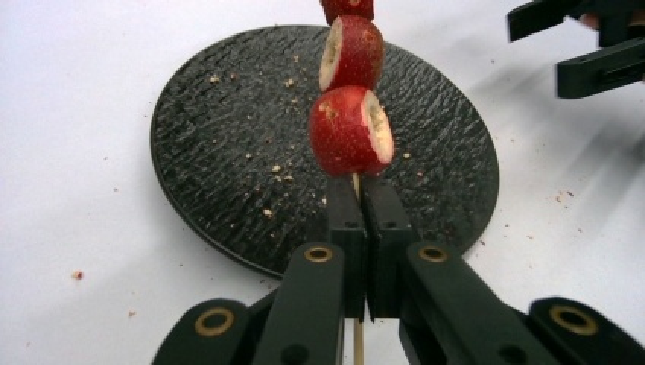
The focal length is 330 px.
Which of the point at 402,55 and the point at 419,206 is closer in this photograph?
the point at 419,206

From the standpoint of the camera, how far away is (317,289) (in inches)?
2.37

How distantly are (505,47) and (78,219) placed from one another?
1.275ft

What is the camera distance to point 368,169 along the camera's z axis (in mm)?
99

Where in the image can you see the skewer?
[358,344]

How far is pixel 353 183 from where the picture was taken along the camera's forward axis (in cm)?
9.9

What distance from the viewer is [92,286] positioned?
0.149m

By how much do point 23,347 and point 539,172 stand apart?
0.306 m

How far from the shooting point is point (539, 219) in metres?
0.212

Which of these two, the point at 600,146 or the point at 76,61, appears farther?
the point at 600,146

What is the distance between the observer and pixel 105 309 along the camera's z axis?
0.145 metres

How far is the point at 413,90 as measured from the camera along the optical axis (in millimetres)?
245

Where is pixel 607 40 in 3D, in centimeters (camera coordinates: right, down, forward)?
(19.3, -9.7, 22.2)

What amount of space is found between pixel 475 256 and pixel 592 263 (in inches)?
3.02

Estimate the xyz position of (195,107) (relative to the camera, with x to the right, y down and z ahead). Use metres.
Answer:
(-0.077, -0.046, 0.198)

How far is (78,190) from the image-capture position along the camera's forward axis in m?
0.175

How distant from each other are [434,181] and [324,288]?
0.156 meters

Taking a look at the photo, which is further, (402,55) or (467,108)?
(402,55)
